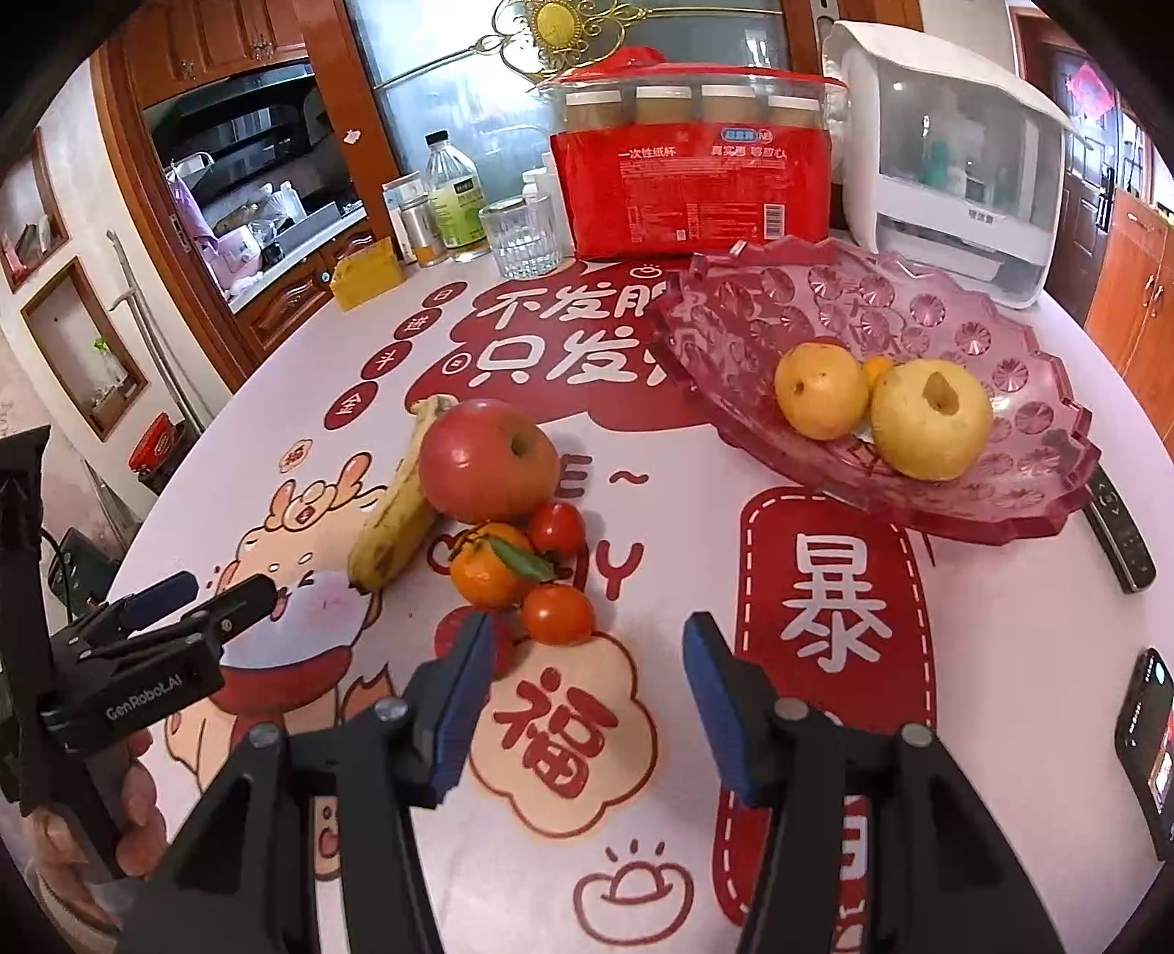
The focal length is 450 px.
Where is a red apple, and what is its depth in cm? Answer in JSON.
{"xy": [487, 458], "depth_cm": 19.7}
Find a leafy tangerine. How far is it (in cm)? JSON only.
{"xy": [487, 568], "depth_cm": 18.9}
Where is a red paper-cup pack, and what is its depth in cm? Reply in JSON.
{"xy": [694, 180], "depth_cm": 34.8}
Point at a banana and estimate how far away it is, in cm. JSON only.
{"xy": [392, 525], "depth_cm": 21.7}
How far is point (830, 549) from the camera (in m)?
0.197
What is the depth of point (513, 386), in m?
0.322
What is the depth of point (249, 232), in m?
0.961
